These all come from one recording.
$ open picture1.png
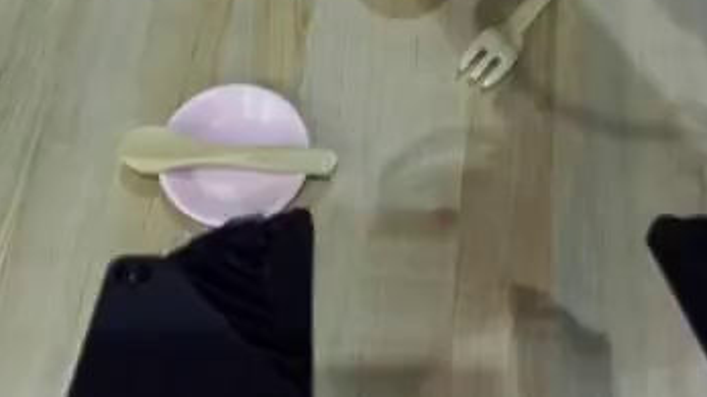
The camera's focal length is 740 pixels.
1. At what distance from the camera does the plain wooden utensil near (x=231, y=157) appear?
It's 37.5cm away.
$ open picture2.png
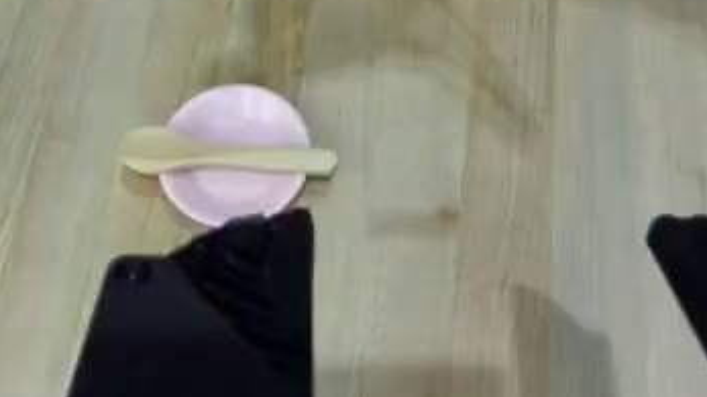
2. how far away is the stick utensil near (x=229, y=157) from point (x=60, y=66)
Roughly 12.1cm.
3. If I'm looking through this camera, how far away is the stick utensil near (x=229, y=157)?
Looks like 37.5cm.
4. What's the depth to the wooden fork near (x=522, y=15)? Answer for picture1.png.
That's 41.5cm.
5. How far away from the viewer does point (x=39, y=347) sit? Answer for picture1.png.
35.8cm or so.
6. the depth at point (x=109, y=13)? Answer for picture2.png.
Approximately 42.1cm.
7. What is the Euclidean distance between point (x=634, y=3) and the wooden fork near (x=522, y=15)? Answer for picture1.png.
Close to 6.4cm.
